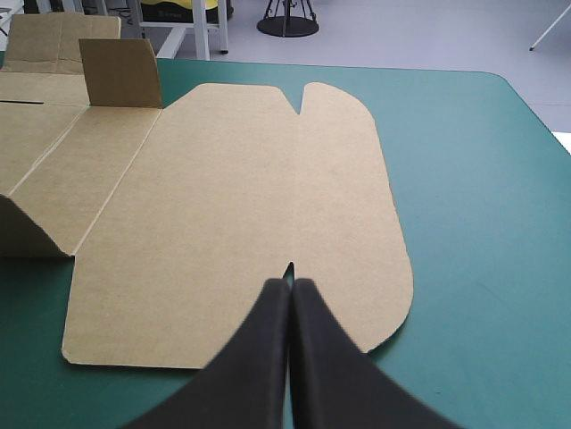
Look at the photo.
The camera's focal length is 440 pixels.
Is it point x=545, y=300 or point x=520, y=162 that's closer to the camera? point x=545, y=300
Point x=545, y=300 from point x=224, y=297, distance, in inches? 9.9
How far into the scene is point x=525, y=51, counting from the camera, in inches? 116.3
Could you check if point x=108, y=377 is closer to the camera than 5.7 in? no
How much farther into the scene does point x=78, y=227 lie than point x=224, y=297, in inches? 2.0
